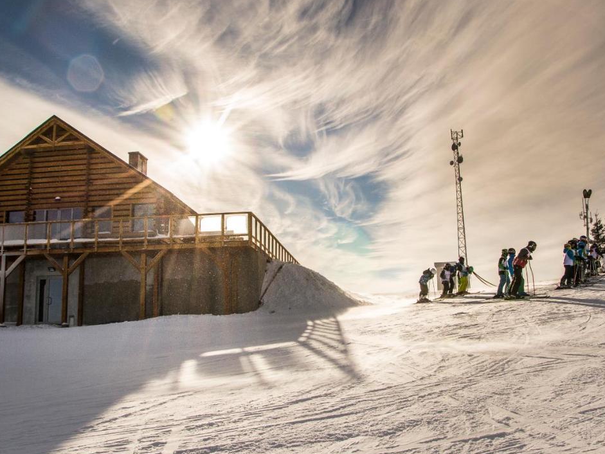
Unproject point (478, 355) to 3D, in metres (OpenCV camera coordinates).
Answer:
(2.64, 1.93, 7.34)

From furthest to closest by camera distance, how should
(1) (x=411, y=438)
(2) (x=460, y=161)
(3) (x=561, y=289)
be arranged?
(2) (x=460, y=161), (3) (x=561, y=289), (1) (x=411, y=438)

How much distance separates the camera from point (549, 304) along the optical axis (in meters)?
12.1

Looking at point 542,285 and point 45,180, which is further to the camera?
point 45,180

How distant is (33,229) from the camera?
20.6 meters

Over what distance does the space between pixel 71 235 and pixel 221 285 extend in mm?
6631

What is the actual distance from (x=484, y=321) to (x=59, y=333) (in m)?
12.9

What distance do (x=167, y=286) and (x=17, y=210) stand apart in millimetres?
9824

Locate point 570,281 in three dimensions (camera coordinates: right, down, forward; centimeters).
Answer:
(874, 177, 1578)

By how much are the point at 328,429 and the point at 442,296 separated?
15534mm

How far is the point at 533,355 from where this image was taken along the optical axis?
7.07m

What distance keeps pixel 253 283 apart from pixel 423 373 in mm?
14219

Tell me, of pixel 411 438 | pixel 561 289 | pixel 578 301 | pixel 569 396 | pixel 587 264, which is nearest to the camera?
pixel 411 438

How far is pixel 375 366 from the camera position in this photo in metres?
7.23

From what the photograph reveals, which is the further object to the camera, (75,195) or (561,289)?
(75,195)

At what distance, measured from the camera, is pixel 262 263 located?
22.6 meters

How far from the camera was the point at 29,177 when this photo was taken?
937 inches

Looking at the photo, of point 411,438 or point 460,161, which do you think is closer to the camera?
point 411,438

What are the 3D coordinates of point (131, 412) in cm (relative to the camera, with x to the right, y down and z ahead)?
(-194, 210, 567)

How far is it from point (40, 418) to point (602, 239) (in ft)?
143

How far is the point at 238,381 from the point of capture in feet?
23.0

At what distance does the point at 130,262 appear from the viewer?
65.6 ft

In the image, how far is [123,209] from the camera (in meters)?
22.5
